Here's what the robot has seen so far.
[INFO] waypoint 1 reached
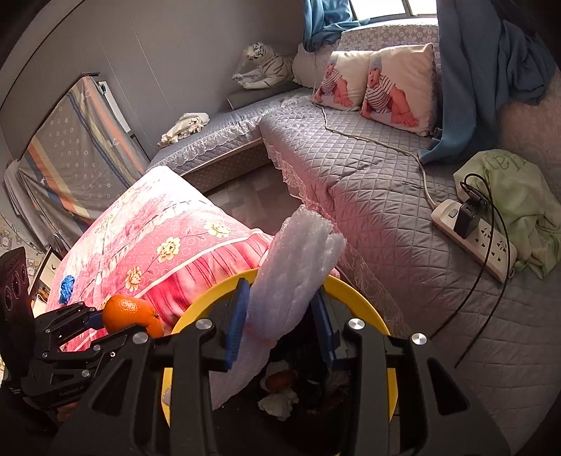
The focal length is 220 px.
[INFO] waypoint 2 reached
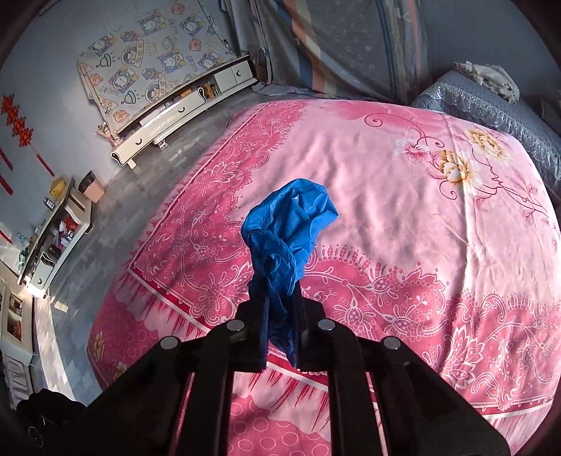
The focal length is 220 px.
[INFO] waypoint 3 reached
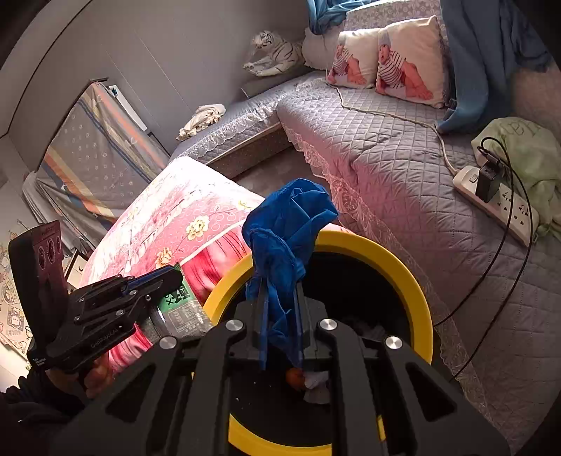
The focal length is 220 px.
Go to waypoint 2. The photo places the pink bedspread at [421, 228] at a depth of 0.20 m.
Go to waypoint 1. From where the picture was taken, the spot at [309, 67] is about 1.46 m away.
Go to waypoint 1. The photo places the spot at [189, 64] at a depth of 1.61 m.
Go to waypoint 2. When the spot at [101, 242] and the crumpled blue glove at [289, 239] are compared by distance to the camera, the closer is the crumpled blue glove at [289, 239].
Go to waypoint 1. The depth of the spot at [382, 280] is 0.41 m.
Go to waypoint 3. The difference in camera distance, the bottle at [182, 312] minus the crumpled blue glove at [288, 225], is 0.04 m.
